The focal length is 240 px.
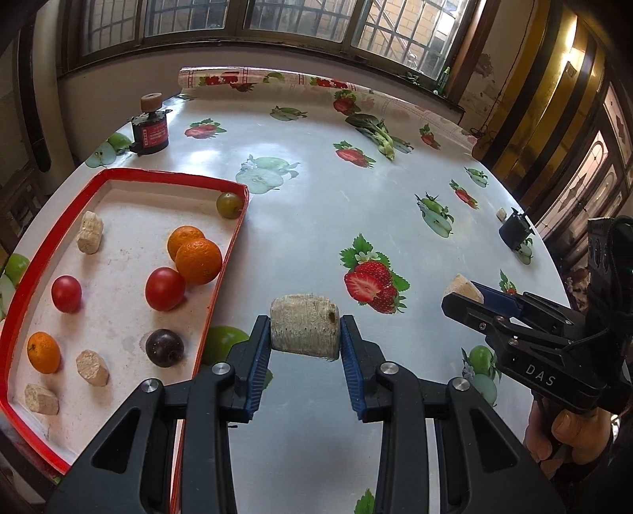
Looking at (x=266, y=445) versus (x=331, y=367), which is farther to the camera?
(x=331, y=367)

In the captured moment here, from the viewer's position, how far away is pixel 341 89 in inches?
19.78

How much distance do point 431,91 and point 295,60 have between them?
76.0 cm

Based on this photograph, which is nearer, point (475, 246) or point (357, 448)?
point (357, 448)

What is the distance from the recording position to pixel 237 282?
20.4 centimetres

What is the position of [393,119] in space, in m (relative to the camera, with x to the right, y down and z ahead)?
(0.246, -0.385, 0.556)

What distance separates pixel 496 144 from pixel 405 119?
1.085 meters

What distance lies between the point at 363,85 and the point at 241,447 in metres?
1.447

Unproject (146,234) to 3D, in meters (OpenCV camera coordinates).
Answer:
(-0.158, -0.025, 0.208)

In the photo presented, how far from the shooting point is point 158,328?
16.0cm

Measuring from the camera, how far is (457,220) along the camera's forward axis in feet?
1.168

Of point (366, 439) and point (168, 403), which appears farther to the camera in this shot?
point (366, 439)

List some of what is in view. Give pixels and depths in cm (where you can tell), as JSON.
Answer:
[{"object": "dark plum", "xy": [165, 347], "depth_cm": 13.5}, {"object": "leafy green vegetable", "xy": [378, 132], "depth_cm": 45.9}, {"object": "small black pot", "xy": [514, 231]}, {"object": "green grape-like fruit", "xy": [230, 204], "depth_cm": 23.2}, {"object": "beige corn-cob chunk", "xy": [304, 326], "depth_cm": 10.3}, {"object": "red tray", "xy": [227, 253]}]

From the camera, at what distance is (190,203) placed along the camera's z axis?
0.803 feet

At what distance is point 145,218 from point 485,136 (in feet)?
5.737

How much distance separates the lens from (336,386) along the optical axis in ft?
0.550

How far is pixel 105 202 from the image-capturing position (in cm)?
22.0

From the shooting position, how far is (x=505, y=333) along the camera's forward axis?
0.106 m
